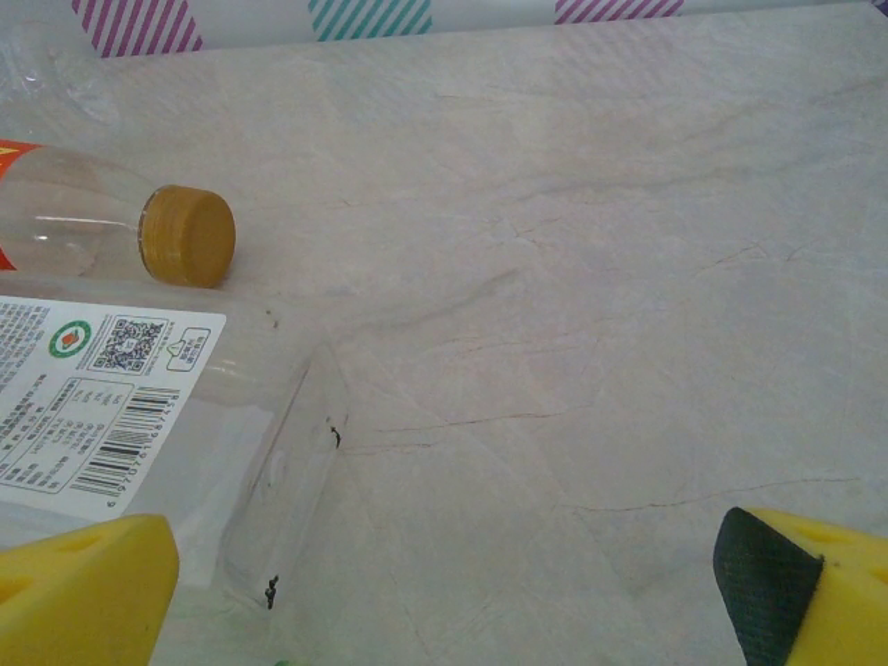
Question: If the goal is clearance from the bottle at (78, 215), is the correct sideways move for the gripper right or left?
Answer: right

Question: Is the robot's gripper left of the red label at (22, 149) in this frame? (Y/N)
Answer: N

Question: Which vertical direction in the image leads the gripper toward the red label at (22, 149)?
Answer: up

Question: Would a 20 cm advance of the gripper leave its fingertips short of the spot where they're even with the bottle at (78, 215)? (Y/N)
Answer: N

